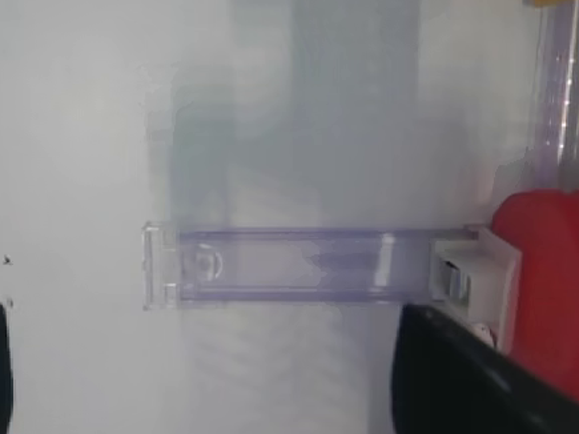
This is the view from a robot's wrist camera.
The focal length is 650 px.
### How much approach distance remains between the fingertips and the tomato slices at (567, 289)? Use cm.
8.3 cm

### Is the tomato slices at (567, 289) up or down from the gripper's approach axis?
down

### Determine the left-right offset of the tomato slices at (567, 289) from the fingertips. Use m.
right by 0.122 m

